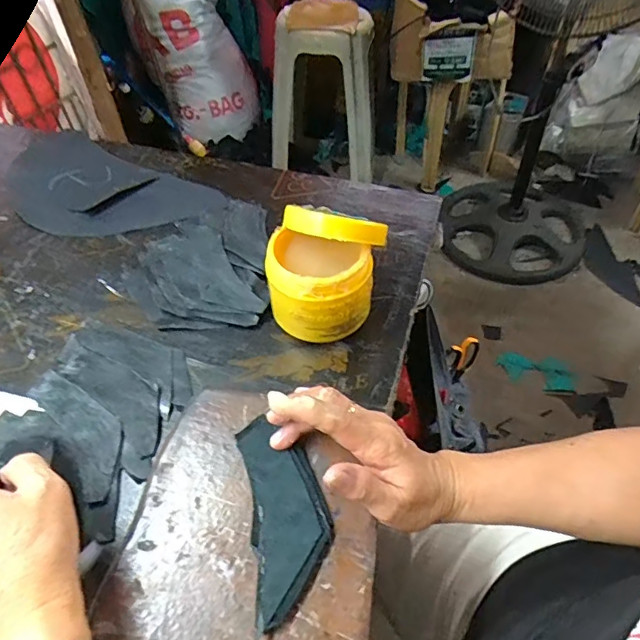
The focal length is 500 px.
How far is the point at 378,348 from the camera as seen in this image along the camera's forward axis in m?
0.476

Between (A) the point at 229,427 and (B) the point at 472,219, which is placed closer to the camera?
(A) the point at 229,427

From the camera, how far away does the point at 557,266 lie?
58.19 inches

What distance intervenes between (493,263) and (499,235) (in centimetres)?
11.0

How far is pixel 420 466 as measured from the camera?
357 mm

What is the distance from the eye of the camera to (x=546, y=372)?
1.283 m

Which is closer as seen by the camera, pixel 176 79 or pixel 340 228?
pixel 340 228

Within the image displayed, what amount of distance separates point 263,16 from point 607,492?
214.2cm

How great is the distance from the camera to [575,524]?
0.356 m

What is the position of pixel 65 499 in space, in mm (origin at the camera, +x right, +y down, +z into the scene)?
(-157, 111, 320)

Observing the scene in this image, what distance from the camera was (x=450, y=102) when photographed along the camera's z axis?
1.801 m

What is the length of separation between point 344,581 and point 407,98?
186.1cm

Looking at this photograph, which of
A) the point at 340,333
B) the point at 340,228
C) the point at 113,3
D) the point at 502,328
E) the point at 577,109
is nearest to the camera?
the point at 340,228

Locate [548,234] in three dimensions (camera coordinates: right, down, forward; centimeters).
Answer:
(70.3, -26.3, 151.6)

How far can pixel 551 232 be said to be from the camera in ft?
4.986

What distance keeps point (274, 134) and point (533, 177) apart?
0.896 metres

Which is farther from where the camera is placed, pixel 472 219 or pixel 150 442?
pixel 472 219

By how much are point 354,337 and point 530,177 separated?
1.493 m

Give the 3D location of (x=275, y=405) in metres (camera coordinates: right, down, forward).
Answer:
(-0.029, 0.056, 0.329)

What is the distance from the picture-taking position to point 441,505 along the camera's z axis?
0.361 meters

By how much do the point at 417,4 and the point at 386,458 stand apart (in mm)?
1311

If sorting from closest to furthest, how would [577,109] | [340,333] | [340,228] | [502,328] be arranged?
[340,228] → [340,333] → [502,328] → [577,109]

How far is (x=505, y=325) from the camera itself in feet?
4.467
